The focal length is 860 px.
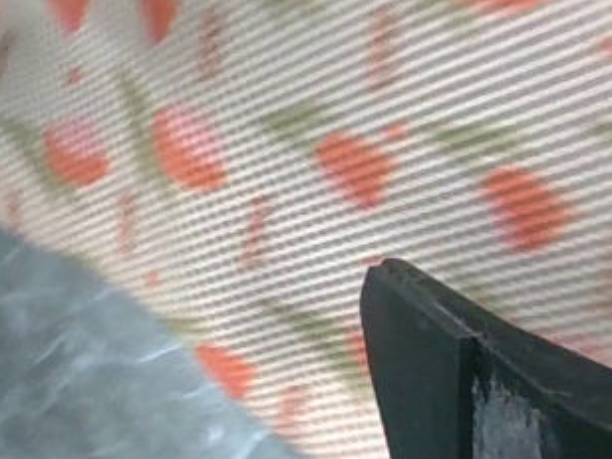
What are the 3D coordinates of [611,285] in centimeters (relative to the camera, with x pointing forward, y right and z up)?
(21.6, 7.0, -1.2)

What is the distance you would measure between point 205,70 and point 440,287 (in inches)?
5.53

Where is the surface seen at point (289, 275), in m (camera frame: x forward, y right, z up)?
(0.246, -0.006, -0.013)

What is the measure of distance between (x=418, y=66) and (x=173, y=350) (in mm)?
143

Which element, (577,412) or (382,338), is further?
(382,338)

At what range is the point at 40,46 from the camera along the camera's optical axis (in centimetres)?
28.4

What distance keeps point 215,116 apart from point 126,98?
0.035m

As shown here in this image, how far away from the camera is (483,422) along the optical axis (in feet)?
0.324

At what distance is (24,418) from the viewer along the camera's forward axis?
0.333 meters

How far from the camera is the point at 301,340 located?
250 millimetres

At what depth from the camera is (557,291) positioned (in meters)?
0.221

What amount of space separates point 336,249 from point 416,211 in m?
0.024

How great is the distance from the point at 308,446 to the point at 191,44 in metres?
0.123

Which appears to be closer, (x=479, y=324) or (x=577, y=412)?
(x=577, y=412)

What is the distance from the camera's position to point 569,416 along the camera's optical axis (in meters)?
0.082

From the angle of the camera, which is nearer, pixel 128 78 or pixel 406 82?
pixel 406 82

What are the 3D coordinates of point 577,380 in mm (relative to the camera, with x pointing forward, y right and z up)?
(95, 27, -15)

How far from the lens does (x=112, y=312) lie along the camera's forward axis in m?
0.319

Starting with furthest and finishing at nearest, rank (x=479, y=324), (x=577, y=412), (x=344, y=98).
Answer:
(x=344, y=98) → (x=479, y=324) → (x=577, y=412)

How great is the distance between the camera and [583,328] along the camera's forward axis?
0.221m

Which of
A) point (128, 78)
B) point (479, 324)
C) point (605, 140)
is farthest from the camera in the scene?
point (128, 78)

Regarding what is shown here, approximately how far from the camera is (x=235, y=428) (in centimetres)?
29.9

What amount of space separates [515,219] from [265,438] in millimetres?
122
